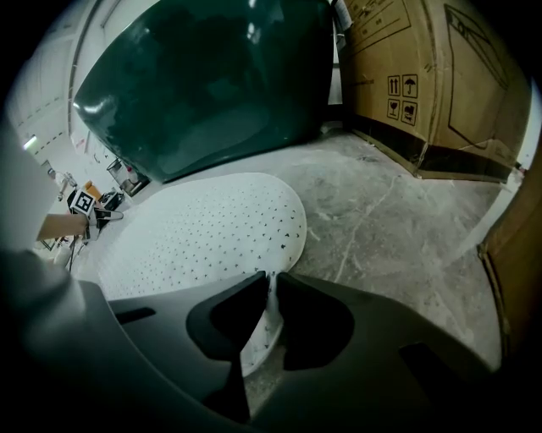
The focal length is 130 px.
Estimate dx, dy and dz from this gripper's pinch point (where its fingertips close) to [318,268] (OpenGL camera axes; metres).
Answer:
(0.057, -0.012, -0.025)

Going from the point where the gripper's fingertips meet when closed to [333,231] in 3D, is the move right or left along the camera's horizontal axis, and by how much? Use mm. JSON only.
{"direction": "right", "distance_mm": 86}

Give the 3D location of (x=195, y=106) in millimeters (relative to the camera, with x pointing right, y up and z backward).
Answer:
(-232, 311, -287)

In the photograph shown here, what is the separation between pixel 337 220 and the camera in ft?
0.55

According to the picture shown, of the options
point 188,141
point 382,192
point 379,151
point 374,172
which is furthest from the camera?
point 188,141

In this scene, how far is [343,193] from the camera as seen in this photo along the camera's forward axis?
20.2 cm

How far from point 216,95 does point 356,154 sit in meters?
0.42

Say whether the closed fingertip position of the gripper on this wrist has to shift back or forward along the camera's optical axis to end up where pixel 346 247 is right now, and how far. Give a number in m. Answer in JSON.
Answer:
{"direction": "forward", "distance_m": 0.032}

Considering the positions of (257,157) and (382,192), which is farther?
(257,157)

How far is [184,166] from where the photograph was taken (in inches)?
17.31

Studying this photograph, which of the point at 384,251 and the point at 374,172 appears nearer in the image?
the point at 384,251

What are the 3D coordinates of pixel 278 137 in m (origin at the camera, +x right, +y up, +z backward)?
(0.018, 0.243, -0.396)

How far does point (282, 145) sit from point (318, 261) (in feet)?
1.32

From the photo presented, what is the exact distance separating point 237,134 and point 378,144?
44.5cm

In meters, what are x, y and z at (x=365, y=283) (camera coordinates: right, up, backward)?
(0.095, -0.075, -0.105)

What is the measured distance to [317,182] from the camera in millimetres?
238

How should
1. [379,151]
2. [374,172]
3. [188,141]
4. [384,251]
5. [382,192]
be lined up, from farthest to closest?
[188,141] > [379,151] > [374,172] > [382,192] > [384,251]

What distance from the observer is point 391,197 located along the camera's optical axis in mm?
169

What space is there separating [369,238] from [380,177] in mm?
154

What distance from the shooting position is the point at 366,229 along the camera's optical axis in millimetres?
147

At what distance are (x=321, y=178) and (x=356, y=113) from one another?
0.40 metres

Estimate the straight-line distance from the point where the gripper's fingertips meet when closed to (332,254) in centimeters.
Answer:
8.2

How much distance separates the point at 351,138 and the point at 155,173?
32.58 inches

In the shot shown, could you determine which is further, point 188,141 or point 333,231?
point 188,141

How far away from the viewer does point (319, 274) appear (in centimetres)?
12.6

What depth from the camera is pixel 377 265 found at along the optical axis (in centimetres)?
11.3

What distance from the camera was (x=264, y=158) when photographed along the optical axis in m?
0.39
